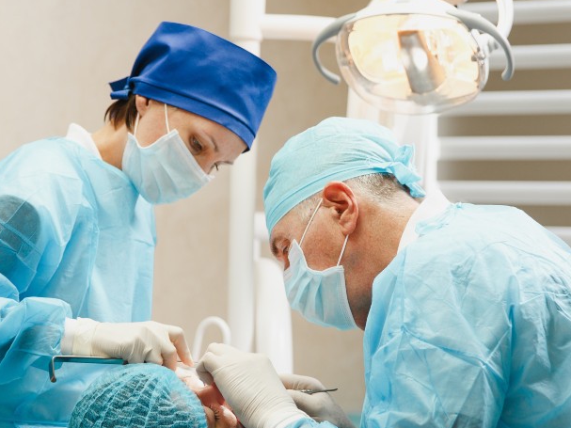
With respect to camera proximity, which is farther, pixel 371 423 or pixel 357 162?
pixel 357 162

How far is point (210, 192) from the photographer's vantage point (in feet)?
13.9

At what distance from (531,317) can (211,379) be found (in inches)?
22.6

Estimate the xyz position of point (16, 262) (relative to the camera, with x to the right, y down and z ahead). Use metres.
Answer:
(-0.49, 0.09, 2.13)

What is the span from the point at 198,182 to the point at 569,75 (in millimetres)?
2013

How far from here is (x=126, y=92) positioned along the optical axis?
8.00ft

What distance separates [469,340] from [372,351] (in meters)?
0.26

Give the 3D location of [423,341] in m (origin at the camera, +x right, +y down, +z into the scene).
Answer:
(0.18, 0.17, 1.52)

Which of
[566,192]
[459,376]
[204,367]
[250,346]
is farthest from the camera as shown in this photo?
[566,192]

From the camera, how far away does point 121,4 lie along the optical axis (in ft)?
12.8

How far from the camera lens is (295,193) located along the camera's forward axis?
190 centimetres

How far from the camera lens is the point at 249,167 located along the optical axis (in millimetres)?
2971

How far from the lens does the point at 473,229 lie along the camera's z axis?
1620 millimetres

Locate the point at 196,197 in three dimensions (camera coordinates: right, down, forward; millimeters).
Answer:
(-314, -59, 4140)

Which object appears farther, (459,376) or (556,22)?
(556,22)

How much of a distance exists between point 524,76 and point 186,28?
6.48 feet

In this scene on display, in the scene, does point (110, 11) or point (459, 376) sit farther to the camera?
point (110, 11)

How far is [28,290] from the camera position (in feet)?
7.21

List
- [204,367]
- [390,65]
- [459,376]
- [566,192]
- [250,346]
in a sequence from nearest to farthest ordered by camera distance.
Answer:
[459,376], [204,367], [390,65], [250,346], [566,192]

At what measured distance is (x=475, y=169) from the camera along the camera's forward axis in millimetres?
3930

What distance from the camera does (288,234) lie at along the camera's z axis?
1.93 meters

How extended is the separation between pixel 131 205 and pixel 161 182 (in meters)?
0.09

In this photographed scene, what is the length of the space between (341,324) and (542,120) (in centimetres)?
224
